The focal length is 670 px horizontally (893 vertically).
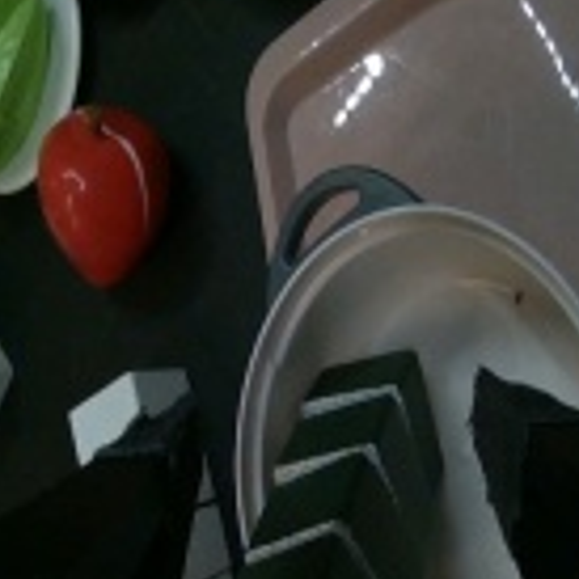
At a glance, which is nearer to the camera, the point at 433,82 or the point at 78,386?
the point at 433,82

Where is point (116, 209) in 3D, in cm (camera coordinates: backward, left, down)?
(-27.6, 7.1, -2.5)

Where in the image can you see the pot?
(530, 340)

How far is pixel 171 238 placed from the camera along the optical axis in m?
0.306

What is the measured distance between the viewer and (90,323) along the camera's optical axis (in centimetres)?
32.8

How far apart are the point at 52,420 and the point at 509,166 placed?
239 millimetres

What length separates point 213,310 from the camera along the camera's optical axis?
0.292 meters

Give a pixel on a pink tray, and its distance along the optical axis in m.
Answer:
(568, 52), 0.224 m

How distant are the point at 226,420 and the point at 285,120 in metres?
0.098

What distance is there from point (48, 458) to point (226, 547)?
0.373ft

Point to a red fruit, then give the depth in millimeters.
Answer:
[103, 192], 274 millimeters

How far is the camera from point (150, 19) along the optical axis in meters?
0.319

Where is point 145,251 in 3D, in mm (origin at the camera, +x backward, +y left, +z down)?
(-296, 63, -12)

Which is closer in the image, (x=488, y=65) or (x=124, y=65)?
(x=488, y=65)

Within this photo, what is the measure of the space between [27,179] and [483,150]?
0.749 feet

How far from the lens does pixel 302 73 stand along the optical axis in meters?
0.268

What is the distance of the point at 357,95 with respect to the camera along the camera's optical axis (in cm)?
26.2

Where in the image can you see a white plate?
(61, 40)

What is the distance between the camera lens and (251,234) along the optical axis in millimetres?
284

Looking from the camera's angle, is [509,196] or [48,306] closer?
[509,196]

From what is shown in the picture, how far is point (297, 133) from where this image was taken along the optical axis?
27.3cm
